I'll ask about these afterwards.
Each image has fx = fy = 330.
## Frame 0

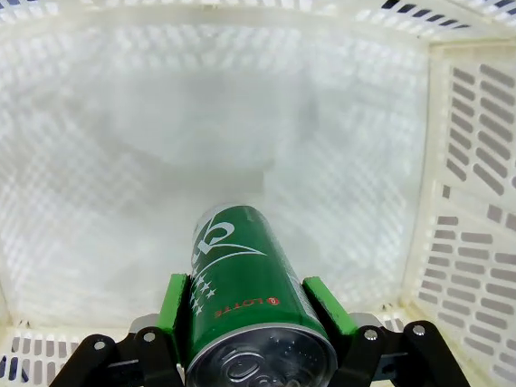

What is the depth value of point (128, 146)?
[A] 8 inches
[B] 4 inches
[A] 8 inches
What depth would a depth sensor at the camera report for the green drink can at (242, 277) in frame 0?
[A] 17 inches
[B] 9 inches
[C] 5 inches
[C] 5 inches
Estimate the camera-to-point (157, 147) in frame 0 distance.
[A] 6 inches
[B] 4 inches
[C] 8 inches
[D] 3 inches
[C] 8 inches
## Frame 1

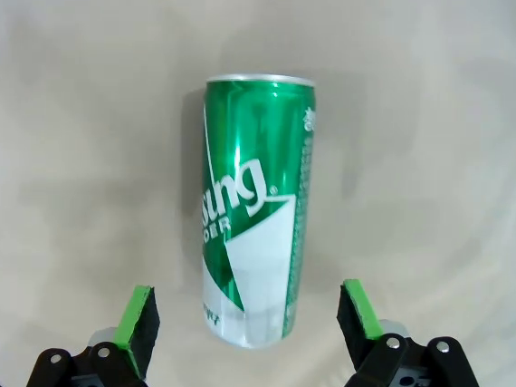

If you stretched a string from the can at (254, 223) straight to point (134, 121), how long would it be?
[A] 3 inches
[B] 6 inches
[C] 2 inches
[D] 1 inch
[A] 3 inches
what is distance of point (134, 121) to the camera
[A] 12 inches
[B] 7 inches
[B] 7 inches
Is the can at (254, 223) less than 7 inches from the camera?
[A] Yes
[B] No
[A] Yes
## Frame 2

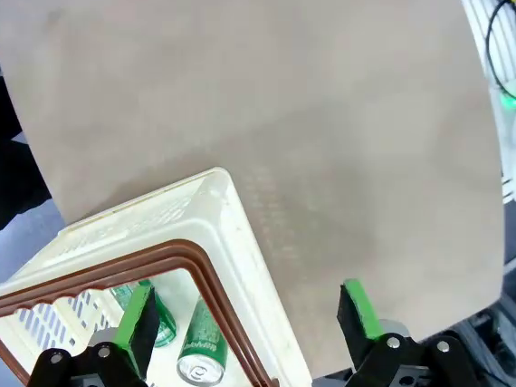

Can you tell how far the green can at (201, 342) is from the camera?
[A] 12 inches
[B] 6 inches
[A] 12 inches
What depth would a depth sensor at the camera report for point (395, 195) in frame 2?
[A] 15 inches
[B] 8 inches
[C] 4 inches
[A] 15 inches
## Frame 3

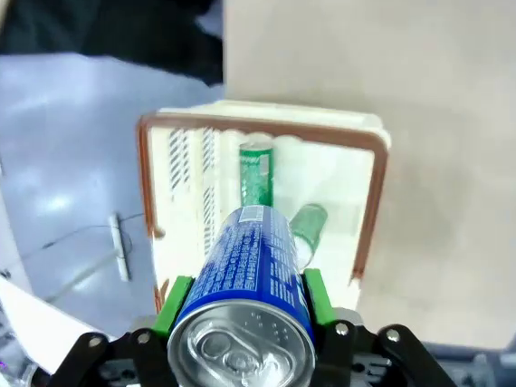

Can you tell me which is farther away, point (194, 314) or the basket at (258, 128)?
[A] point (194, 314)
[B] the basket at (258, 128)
[B] the basket at (258, 128)
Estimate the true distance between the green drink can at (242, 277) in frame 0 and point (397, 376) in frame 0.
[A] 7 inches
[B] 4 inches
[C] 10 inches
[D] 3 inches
[D] 3 inches
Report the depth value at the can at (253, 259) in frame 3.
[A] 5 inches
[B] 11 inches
[A] 5 inches
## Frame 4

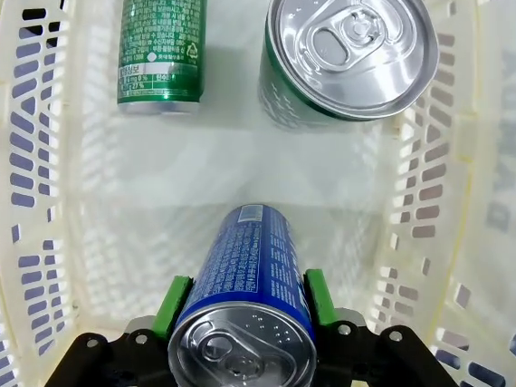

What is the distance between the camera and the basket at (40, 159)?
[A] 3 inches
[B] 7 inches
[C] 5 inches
[B] 7 inches
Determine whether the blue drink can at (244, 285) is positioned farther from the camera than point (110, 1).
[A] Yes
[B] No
[B] No
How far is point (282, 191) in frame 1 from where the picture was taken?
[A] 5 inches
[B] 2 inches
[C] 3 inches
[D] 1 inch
[A] 5 inches
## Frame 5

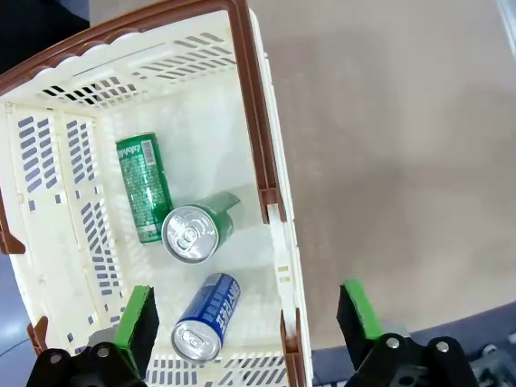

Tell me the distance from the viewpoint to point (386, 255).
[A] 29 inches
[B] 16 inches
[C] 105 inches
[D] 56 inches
[B] 16 inches
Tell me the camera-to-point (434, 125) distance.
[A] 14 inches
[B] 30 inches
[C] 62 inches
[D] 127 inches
[A] 14 inches
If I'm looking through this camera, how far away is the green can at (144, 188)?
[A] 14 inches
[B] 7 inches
[A] 14 inches
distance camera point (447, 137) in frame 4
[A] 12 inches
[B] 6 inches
[B] 6 inches
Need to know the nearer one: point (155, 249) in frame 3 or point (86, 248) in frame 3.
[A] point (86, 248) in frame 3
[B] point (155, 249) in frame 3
[B] point (155, 249) in frame 3
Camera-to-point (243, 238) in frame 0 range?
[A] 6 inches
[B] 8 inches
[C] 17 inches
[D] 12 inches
[A] 6 inches
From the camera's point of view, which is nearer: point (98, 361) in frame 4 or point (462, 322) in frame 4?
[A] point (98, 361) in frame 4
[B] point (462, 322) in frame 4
[A] point (98, 361) in frame 4
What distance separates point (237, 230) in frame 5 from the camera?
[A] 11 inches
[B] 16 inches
[B] 16 inches
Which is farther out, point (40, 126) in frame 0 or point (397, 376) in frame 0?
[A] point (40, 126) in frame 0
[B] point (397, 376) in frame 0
[A] point (40, 126) in frame 0
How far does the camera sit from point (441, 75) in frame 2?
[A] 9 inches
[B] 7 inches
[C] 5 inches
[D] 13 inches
[D] 13 inches
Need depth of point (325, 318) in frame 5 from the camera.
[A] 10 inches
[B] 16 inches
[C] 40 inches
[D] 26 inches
[B] 16 inches
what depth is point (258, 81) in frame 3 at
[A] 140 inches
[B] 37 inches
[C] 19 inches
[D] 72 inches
[C] 19 inches
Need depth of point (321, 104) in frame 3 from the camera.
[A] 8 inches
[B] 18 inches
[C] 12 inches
[B] 18 inches
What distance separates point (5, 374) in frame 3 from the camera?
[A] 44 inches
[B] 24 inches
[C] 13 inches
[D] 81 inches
[D] 81 inches
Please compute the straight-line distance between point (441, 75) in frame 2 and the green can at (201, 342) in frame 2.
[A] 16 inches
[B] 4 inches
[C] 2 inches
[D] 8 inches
[A] 16 inches
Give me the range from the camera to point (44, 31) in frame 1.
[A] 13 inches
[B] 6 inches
[B] 6 inches
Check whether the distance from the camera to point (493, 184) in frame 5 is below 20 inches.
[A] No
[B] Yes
[B] Yes
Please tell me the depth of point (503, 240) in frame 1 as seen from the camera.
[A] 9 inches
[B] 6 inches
[A] 9 inches
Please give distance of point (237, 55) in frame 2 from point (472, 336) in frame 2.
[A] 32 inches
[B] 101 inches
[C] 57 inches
[C] 57 inches
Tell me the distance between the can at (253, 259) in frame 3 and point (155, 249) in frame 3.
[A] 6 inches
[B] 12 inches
[B] 12 inches
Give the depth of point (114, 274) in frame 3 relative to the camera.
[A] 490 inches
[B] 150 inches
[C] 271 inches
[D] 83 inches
[D] 83 inches
